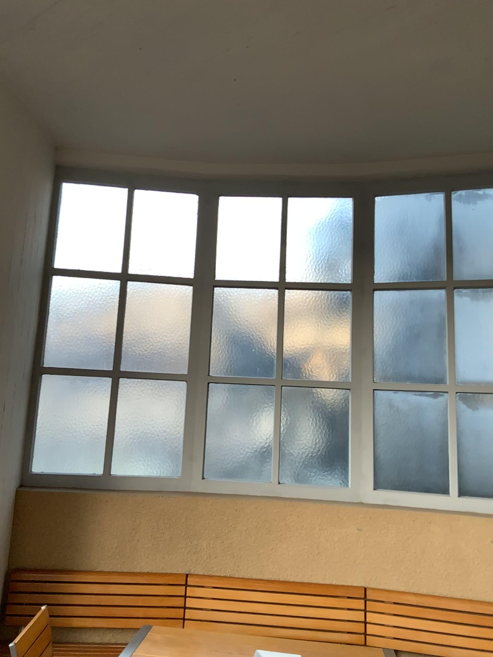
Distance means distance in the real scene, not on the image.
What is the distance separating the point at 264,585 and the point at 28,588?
1395 millimetres

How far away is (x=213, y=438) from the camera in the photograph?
3.73 metres

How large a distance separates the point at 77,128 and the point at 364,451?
9.21ft

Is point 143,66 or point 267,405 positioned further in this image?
point 267,405

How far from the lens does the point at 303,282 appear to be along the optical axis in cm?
388

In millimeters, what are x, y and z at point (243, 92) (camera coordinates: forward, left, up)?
(3023, 9, 1272)

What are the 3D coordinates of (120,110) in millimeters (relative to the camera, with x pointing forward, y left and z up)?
(3258, 747, 1264)

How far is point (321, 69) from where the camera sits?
2.80 metres

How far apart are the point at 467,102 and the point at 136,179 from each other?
88.5 inches

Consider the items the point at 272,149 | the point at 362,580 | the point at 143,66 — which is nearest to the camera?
the point at 143,66

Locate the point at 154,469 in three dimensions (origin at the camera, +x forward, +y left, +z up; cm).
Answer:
(366, 62, -100)

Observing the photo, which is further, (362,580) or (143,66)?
(362,580)

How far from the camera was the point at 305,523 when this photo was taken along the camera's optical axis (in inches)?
135

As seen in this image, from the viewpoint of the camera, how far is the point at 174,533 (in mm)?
3447

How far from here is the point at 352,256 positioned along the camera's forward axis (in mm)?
3869

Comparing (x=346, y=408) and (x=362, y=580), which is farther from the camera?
(x=346, y=408)

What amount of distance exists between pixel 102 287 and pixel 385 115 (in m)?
2.18

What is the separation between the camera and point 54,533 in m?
3.37

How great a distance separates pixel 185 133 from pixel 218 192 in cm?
62

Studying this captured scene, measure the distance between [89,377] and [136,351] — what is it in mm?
357

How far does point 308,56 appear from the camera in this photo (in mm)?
2711

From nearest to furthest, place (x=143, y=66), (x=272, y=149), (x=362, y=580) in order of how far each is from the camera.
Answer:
1. (x=143, y=66)
2. (x=362, y=580)
3. (x=272, y=149)

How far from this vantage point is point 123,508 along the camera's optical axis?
136 inches
